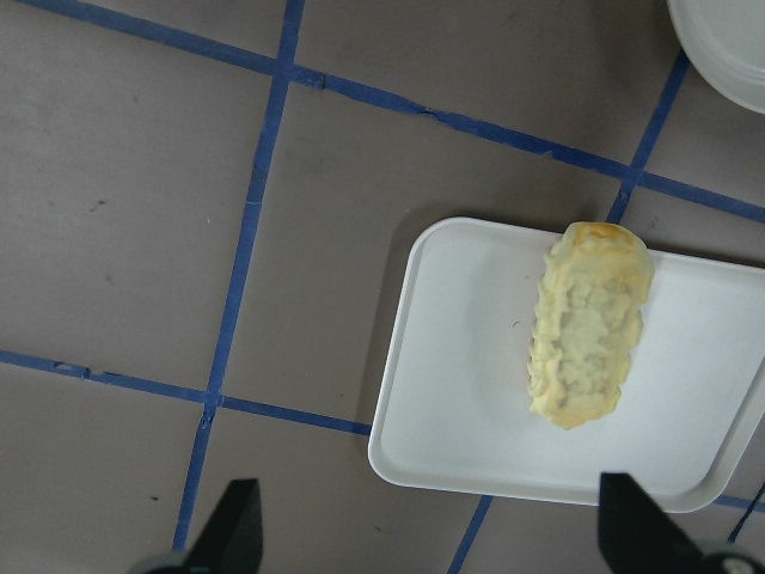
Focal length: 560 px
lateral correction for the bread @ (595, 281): Right.
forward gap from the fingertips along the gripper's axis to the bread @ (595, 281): 0.186 m.
